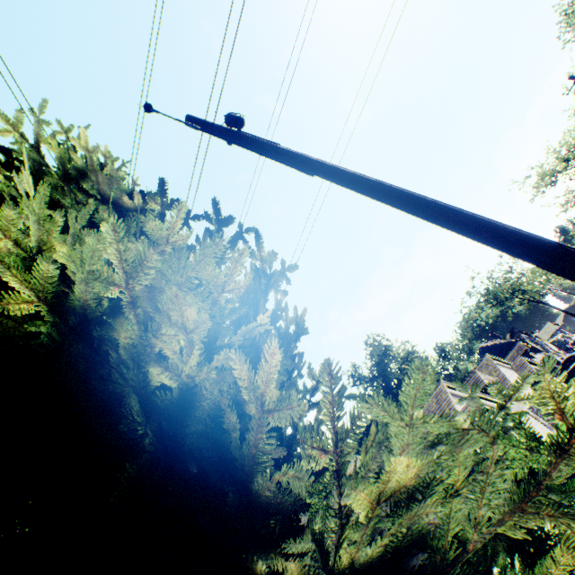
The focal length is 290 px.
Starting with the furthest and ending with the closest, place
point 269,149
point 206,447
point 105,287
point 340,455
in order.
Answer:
1. point 269,149
2. point 206,447
3. point 105,287
4. point 340,455

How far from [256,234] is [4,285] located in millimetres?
2058

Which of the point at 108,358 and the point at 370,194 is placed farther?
the point at 370,194

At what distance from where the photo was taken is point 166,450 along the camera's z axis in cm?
145

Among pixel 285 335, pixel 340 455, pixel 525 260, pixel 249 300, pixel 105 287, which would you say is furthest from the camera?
pixel 249 300

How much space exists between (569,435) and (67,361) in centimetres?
206

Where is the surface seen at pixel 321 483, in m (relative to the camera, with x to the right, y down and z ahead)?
(0.24, 1.38, 2.02)

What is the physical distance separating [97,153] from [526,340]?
214ft

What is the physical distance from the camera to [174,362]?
143 cm

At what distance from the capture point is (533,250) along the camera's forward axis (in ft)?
7.07

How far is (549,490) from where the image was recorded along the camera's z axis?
5.55ft

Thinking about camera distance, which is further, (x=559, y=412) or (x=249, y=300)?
(x=249, y=300)

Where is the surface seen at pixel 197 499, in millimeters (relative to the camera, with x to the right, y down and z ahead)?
(-448, 1049, 1426)

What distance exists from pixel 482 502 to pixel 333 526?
0.60 m

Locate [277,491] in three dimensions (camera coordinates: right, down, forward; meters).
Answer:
(-0.05, 0.97, 1.36)

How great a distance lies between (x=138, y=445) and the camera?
4.58 feet

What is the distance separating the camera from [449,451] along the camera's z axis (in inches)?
42.4

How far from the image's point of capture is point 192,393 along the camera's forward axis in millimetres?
1436

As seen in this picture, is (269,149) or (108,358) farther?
(269,149)

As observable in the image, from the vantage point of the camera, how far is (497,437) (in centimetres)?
113

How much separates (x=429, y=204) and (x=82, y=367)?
2.91m

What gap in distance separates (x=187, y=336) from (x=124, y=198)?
10.5ft

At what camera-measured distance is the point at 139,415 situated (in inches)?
57.4
